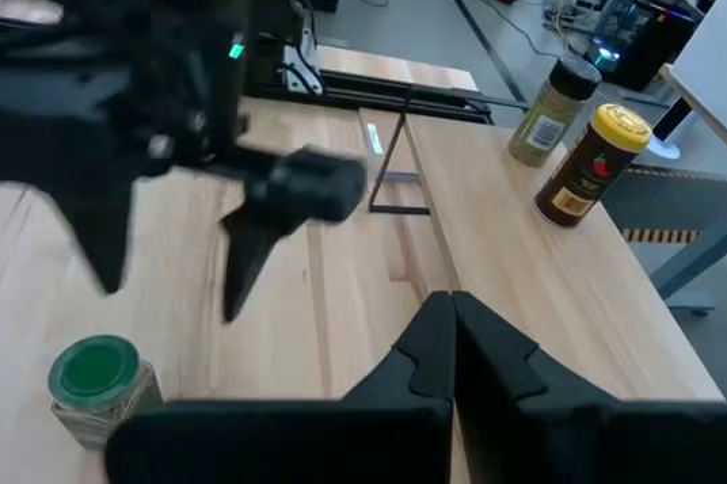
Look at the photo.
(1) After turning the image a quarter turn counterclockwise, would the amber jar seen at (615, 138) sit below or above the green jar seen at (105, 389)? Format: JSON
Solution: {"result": "above"}
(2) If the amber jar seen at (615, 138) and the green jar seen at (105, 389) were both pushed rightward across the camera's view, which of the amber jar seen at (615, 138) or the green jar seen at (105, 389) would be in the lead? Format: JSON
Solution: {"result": "the amber jar"}
